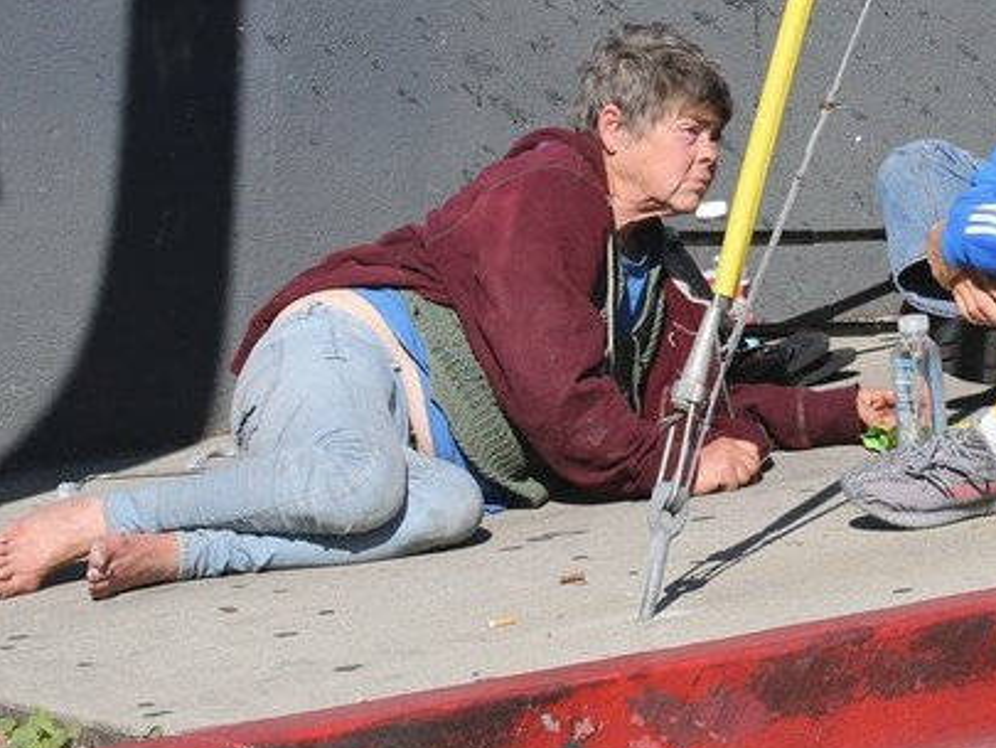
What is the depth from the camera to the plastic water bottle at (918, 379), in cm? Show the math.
Opposite edges: (912, 312), (921, 440)
Physical size across the line of sight: about 24.1 cm
Apparent size = sqrt((921 - 912)^2 + (440 - 312)^2) = 128 px
Focal length: about 6510 px
Distance = focal length * physical size / apparent size = 6510 * 24.1 / 128 = 1225.7 cm
